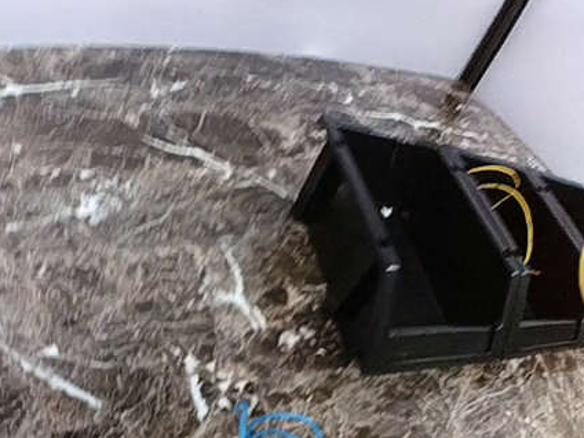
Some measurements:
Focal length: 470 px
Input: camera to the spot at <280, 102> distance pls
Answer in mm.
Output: 499 mm
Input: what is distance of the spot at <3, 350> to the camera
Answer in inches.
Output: 8.3 in
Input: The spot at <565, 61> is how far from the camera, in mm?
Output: 723 mm
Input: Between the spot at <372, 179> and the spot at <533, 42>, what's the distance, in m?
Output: 0.616 m
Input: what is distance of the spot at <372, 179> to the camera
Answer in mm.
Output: 394 mm
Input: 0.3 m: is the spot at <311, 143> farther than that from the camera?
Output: Yep
